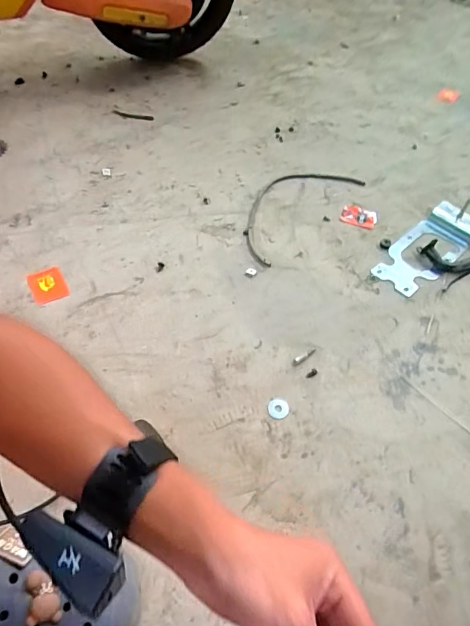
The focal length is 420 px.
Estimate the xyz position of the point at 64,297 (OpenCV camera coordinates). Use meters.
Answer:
(-0.263, -0.023, 0.652)

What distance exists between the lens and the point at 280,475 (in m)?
0.52

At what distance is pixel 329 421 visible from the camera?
0.56 meters

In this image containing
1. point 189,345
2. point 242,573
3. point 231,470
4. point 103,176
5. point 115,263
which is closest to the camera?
point 242,573

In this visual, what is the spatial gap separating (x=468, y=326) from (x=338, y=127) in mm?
609

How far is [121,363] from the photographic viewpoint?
0.60 m

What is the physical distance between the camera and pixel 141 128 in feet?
3.10

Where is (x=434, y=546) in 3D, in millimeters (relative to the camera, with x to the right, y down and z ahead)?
(224, 263, 476)

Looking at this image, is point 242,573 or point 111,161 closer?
point 242,573

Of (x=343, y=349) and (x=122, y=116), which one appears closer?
(x=343, y=349)

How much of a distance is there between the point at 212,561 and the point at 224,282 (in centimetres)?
49.2

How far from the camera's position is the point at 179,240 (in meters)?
0.75

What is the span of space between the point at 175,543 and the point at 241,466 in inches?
10.88

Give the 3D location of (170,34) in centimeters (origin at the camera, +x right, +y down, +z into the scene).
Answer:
(-16.4, -71.2, 107.9)

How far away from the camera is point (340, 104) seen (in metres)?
1.09

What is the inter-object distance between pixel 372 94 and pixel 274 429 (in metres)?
1.00

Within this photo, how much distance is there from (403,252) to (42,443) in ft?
2.27

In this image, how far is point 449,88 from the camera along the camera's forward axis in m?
1.17

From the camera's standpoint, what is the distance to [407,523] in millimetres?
490

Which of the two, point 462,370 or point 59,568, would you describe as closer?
point 59,568

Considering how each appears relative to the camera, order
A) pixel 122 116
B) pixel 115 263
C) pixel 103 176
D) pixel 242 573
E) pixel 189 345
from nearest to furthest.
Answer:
pixel 242 573 < pixel 189 345 < pixel 115 263 < pixel 103 176 < pixel 122 116

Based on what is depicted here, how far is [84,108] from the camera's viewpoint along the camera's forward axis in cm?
93.2

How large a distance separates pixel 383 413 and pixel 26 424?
1.504 ft
